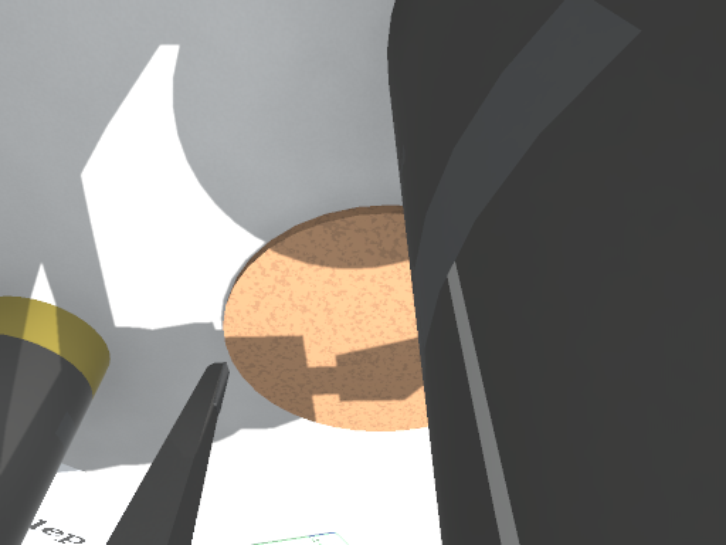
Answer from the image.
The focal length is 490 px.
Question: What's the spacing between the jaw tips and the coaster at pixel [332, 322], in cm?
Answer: 1.9 centimetres.

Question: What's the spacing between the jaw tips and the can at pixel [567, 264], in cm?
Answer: 12.2 centimetres.

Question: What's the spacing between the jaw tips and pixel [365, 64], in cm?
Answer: 8.0 centimetres.

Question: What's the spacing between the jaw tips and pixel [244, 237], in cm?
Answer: 5.0 centimetres.

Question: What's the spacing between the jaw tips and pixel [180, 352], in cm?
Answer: 7.0 centimetres.

